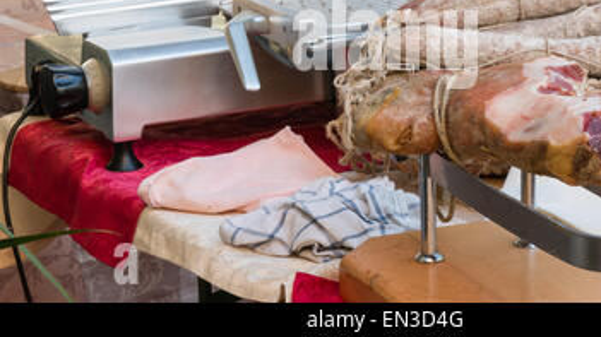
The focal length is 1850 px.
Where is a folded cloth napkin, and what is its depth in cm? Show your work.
Location: (324, 219)
Endpoints: (221, 236), (418, 202)
Span in pixels = sqrt((418 - 221)^2 + (236 - 202)^2) = 200 px
Actual span: about 26.9 cm
Depth = focal length * actual span / span in pixels = 1850 * 26.9 / 200 = 248.8 cm
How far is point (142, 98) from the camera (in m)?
2.773
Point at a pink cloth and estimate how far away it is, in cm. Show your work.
Location: (237, 177)
Endpoints: (141, 197), (319, 159)
Span in pixels = sqrt((319 - 141)^2 + (197 - 159)^2) = 182 px
Actual span: about 26.1 cm
Depth = focal length * actual span / span in pixels = 1850 * 26.1 / 182 = 265.3 cm
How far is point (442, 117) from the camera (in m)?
2.196
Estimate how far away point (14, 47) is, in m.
3.522
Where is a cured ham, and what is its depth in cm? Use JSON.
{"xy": [509, 125], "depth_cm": 211.5}
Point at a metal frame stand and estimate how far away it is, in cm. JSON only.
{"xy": [557, 230], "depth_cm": 207.4}
